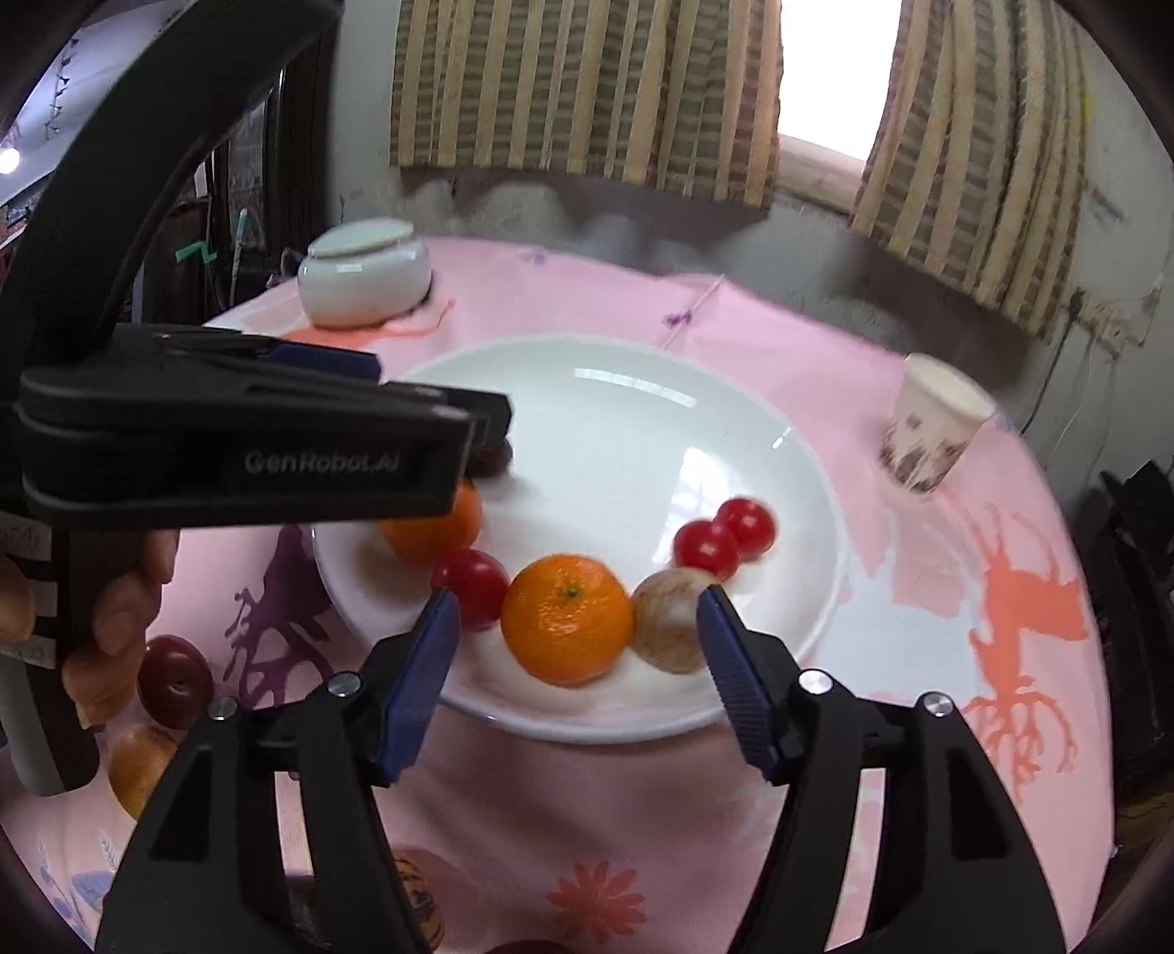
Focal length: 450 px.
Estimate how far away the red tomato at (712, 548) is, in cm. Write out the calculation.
Actual size ~ 3.0 cm
Edge pixels: (674, 536), (739, 558)
Size in pixels = sqrt((739 - 674)**2 + (558 - 536)**2) = 69 px
Depth = focal length * actual size / size in pixels = 450 * 3.0 / 69 = 19.6 cm
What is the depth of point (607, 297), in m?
0.426
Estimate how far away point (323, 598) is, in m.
0.175
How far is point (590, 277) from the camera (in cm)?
47.0
